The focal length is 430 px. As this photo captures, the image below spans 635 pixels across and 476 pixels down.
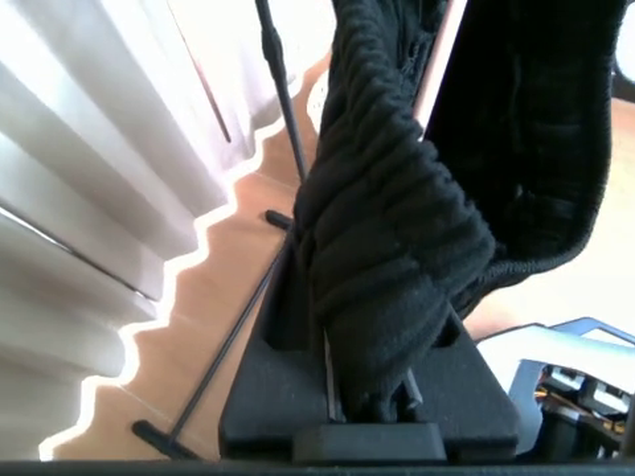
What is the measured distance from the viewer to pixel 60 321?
1011 mm

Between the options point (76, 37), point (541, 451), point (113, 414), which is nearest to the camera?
point (76, 37)

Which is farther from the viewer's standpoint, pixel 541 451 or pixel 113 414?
pixel 113 414

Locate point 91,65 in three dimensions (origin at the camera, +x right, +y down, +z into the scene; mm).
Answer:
(-428, -328, 801)

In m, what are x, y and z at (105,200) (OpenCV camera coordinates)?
(-0.493, -0.088, 0.985)

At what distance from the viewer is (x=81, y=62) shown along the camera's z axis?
2.566ft

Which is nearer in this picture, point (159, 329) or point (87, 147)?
point (87, 147)

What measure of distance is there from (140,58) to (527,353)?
3.476ft

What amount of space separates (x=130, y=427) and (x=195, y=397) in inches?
7.98

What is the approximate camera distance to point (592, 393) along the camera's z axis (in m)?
0.957

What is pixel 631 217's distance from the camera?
131.0 cm

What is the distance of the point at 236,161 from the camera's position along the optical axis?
1.406m

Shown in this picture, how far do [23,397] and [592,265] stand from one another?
1563 mm

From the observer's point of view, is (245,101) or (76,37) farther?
(245,101)

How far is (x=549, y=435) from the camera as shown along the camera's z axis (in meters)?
0.946

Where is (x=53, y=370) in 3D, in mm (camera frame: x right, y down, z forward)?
(-664, 335, 1058)

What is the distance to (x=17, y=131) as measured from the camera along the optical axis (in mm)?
738

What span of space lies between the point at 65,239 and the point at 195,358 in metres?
0.536

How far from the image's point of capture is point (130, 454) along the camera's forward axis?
3.850ft

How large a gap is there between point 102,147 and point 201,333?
0.638 metres

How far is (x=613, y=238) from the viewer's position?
4.234 ft

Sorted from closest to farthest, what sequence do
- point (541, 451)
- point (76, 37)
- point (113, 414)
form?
point (76, 37) < point (541, 451) < point (113, 414)

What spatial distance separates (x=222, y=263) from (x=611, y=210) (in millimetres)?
1229
